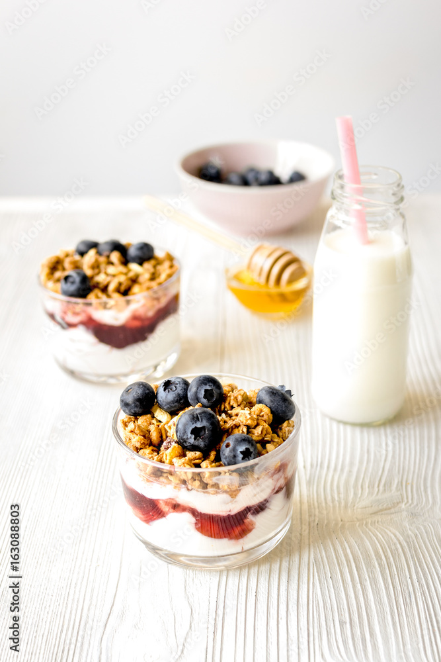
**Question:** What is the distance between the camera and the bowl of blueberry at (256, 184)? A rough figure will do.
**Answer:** 31 inches

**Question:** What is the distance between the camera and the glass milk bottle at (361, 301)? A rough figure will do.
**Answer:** 20 inches

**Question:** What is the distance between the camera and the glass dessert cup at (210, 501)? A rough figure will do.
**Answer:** 17 inches

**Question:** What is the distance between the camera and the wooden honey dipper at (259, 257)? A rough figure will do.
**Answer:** 26 inches

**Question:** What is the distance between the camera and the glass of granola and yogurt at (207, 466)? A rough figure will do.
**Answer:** 17 inches

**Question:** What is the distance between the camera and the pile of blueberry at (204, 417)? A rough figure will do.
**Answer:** 17 inches

